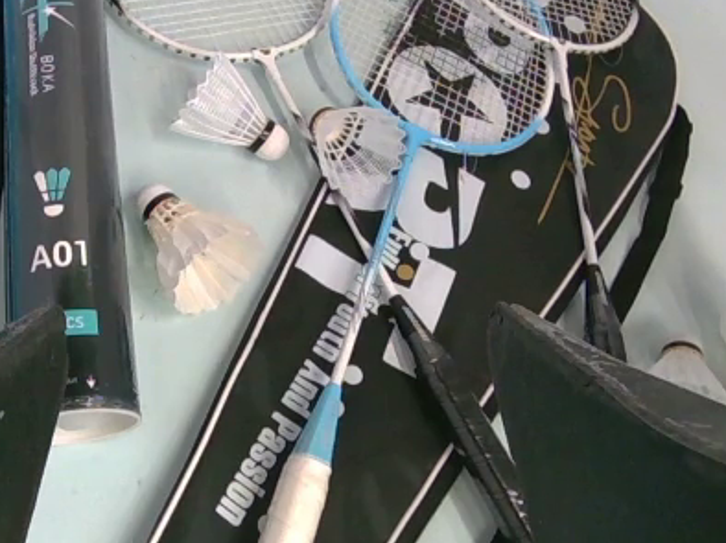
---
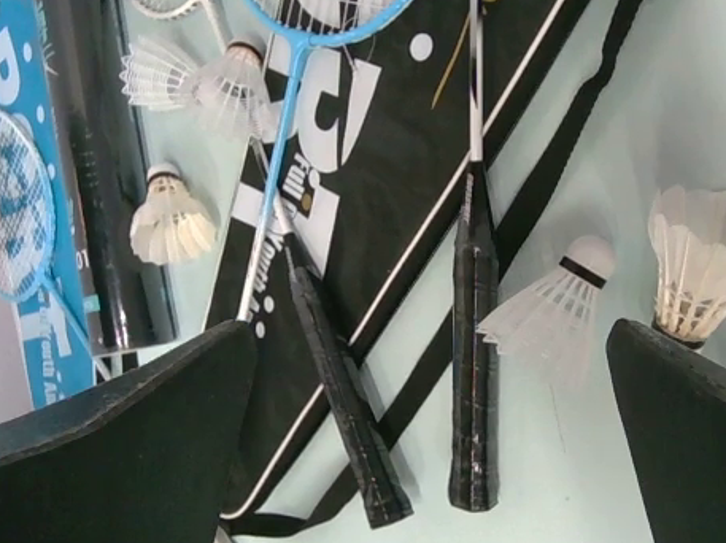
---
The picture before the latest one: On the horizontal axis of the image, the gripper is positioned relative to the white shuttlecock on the right.
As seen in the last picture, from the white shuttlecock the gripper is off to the left.
